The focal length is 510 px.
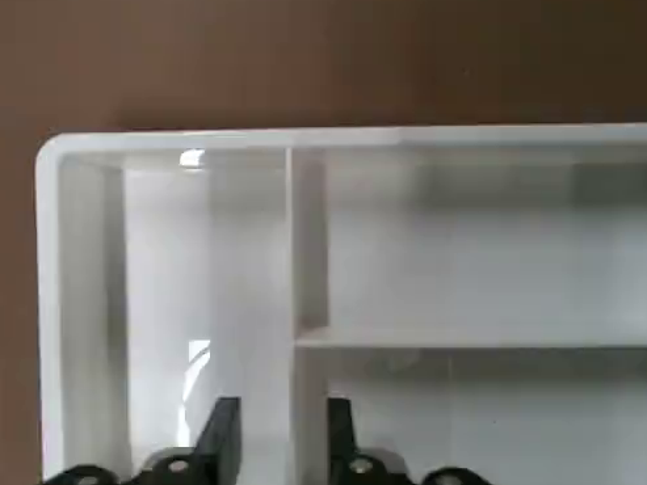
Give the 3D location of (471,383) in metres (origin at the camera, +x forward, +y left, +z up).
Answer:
(0.202, -0.059, -0.056)

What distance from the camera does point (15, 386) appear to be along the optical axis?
0.21 meters

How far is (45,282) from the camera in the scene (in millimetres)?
175

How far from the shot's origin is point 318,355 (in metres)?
0.20

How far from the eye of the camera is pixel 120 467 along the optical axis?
0.20 meters

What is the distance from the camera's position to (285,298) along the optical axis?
0.669 ft

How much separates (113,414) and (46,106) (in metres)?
0.13

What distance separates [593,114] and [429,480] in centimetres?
16.2

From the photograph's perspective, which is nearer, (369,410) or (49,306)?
(49,306)

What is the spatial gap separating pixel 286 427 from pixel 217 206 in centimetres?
9.4

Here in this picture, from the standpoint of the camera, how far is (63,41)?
0.21m

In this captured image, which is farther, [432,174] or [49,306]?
[432,174]

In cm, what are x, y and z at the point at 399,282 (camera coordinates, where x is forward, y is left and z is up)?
(20.3, -3.0, -1.6)

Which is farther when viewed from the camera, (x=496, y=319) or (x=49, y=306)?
(x=496, y=319)

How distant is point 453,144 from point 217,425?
4.99 inches

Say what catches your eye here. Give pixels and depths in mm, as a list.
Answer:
- partition [389, 332]: 202 mm

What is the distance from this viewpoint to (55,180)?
0.18m

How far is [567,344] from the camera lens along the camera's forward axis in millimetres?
192
